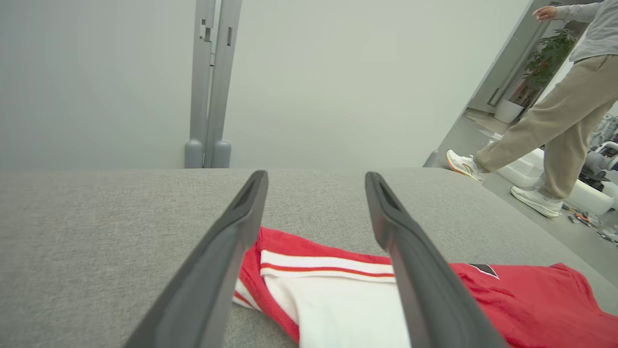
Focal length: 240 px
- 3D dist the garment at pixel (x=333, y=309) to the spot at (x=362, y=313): 2.2 centimetres
